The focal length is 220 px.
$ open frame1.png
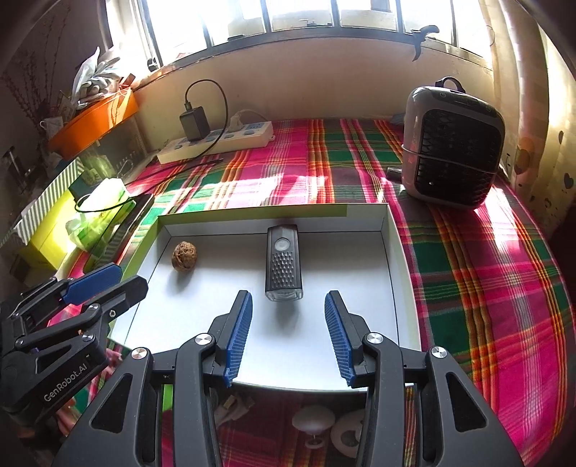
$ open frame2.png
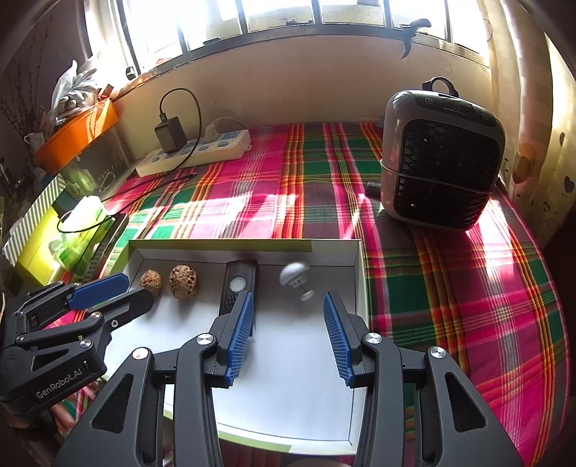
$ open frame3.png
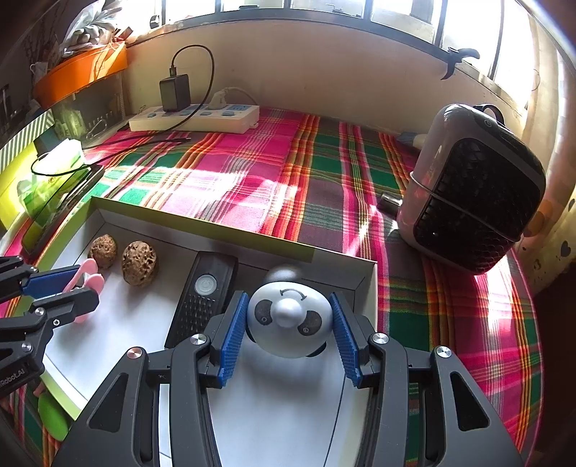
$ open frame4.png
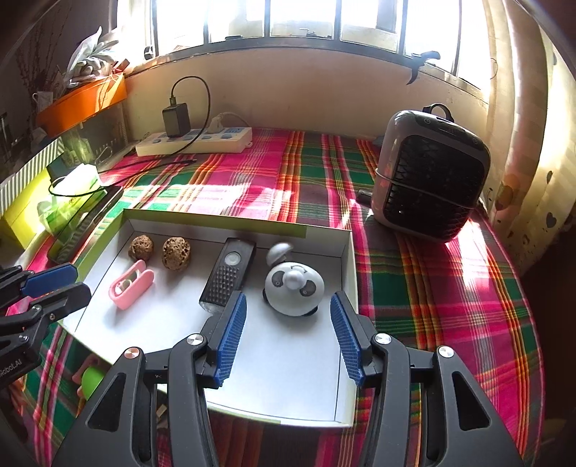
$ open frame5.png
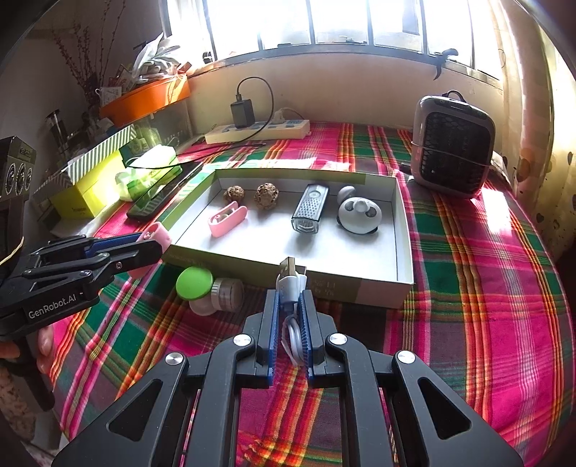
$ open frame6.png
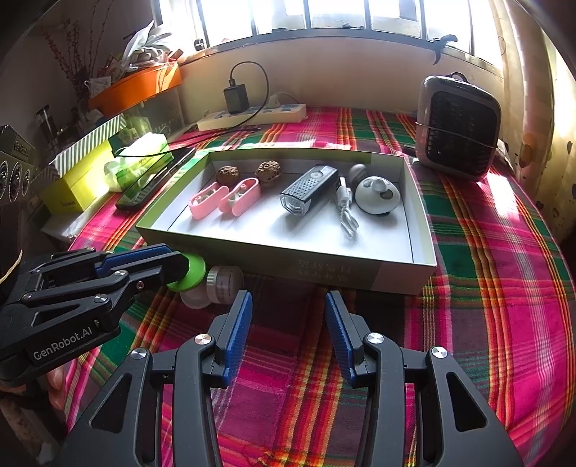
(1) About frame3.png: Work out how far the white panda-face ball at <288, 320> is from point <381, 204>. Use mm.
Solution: Roughly 162 mm.
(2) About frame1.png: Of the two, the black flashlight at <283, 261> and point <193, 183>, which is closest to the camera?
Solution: The black flashlight at <283, 261>, by the look of it.
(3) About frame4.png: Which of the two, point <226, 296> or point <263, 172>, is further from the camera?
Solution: That's point <263, 172>.
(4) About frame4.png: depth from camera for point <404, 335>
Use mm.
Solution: Close to 149 mm.
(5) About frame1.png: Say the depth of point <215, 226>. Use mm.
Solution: Roughly 222 mm.
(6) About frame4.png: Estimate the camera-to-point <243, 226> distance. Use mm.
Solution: About 190 mm.
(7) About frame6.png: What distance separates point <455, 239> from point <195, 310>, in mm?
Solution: I get 234 mm.
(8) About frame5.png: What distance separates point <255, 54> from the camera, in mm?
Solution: Point <255, 54> sits about 417 mm away.
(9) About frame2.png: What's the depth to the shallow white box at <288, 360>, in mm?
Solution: The camera is 142 mm from the shallow white box at <288, 360>.
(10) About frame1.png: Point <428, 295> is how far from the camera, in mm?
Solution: Its depth is about 152 mm.
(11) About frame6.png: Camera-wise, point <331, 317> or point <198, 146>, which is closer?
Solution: Point <331, 317> is the nearer one.
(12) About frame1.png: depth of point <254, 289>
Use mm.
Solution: About 182 mm from the camera.
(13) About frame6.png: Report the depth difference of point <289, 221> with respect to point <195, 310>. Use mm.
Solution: That's about 49 mm.
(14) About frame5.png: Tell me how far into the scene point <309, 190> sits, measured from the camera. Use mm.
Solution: The depth is 241 mm.
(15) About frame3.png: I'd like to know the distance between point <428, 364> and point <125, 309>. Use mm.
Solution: 176 mm
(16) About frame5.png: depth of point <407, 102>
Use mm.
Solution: About 400 mm.
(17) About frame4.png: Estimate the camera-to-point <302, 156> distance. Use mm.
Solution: Around 355 mm.
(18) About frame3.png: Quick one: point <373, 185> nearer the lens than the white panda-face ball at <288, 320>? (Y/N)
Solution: N
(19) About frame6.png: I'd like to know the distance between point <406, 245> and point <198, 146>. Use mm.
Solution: That's roughly 392 mm.
